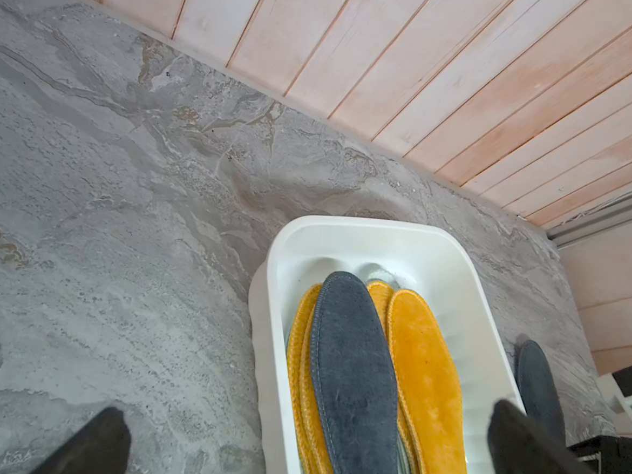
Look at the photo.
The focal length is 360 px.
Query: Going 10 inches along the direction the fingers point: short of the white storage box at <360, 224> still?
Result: No
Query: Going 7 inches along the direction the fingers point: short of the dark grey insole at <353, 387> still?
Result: No
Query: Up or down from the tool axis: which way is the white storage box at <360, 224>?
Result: Down
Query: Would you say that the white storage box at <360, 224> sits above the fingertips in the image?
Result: Yes
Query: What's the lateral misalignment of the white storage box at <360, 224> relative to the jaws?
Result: Right 44 millimeters
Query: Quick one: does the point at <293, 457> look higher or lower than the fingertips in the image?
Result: Lower
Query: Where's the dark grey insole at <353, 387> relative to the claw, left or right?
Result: Right
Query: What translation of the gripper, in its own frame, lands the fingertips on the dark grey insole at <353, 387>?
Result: Right 32 millimeters; down 140 millimeters; forward 123 millimeters
